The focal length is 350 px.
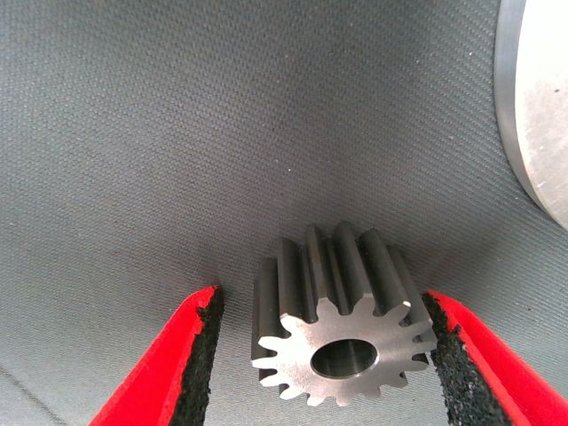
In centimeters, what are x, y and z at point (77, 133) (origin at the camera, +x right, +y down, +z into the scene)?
(-4.3, -1.7, 7.0)

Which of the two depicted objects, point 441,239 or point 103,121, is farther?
point 441,239

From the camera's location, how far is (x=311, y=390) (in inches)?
3.26

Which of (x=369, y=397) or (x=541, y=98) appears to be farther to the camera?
(x=369, y=397)

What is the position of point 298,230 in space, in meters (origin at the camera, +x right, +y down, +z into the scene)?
(0.002, 0.003, 0.087)

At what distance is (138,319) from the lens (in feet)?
0.33

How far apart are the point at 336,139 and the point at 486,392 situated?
57 mm

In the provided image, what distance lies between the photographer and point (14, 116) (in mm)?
67

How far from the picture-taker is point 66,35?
0.06m

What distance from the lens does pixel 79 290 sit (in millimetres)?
94

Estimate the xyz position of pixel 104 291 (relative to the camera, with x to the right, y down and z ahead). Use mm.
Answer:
(-51, 21, 95)

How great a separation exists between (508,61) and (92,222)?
9.4 cm

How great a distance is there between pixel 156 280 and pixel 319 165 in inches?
2.13

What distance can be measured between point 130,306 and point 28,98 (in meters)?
0.06

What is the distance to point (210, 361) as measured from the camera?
0.09 metres

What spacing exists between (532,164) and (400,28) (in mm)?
39

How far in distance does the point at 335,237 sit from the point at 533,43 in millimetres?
54

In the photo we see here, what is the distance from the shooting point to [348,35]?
6.3cm

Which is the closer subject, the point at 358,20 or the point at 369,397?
the point at 358,20

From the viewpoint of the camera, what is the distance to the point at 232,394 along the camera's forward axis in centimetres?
13.0

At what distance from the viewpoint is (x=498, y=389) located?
62mm
